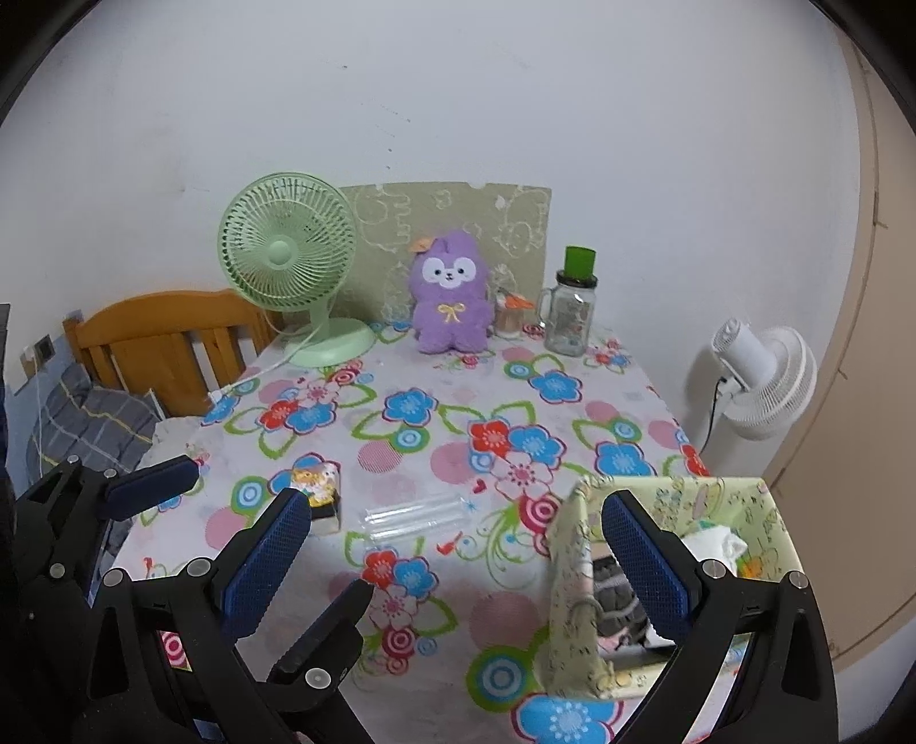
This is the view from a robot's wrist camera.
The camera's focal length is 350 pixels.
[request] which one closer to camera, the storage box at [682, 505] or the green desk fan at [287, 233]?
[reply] The closer one is the storage box.
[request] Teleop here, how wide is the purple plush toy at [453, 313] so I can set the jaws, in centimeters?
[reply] I'd estimate 12.7 cm.
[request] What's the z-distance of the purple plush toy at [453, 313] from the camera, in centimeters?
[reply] 58.2 cm or so.
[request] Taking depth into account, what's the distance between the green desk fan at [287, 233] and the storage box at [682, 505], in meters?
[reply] It comes to 0.554 m.
